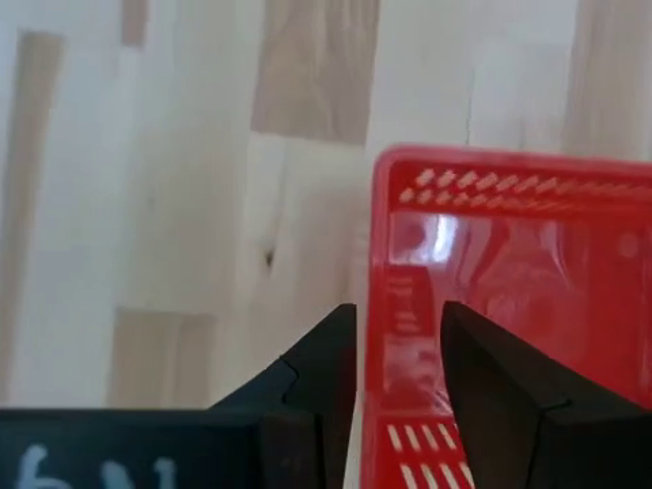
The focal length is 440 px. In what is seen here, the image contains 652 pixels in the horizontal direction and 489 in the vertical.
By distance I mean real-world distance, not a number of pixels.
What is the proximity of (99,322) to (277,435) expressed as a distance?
162mm

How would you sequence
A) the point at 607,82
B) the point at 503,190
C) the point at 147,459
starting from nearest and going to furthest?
the point at 147,459, the point at 503,190, the point at 607,82

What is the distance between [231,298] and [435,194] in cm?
9.2

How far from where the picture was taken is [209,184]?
0.179 metres

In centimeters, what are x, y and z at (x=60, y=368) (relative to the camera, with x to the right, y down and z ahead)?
(-10.3, 4.8, 17.6)

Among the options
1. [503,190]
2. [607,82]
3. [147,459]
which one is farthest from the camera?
[607,82]

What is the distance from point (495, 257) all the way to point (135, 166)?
0.500 feet

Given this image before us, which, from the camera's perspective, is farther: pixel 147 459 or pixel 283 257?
pixel 283 257

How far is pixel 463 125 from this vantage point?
18.6 centimetres

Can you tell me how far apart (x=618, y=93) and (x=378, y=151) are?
0.116 meters

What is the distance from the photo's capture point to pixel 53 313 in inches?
6.89

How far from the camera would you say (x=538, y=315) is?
188 millimetres

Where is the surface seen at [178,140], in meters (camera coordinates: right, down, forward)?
(-0.058, -0.041, 0.177)

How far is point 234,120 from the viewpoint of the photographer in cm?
17.9

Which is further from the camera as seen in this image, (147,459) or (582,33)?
(582,33)

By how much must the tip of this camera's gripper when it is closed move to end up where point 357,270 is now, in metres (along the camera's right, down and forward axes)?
(-0.004, -0.008, 0.076)

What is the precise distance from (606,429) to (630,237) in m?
0.184

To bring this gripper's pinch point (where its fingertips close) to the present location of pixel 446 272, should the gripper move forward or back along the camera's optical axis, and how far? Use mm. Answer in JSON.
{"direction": "forward", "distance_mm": 77}

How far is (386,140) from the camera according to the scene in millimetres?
184

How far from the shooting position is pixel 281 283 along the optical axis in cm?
18.2

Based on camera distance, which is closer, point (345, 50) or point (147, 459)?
point (147, 459)

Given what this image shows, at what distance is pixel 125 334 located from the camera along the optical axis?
6.98 inches

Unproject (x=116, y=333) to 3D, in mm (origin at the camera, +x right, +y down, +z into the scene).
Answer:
(-82, 35, 177)

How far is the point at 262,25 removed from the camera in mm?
179

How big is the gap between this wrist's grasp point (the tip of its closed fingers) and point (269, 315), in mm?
84

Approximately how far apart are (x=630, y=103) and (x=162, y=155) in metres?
0.207

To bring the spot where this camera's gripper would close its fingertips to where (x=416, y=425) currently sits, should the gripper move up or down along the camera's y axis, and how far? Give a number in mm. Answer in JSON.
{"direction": "down", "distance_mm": 58}
